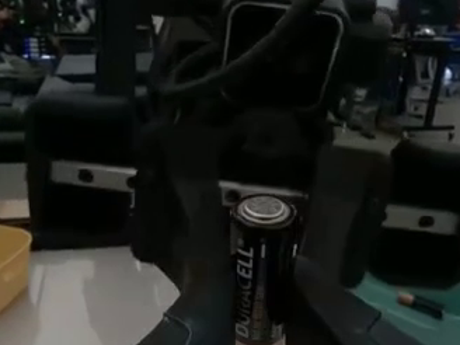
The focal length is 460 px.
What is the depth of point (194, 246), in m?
0.14
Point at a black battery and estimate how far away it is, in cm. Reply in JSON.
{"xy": [265, 226], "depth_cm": 9.0}
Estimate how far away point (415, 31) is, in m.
4.08
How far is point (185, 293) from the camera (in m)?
0.09
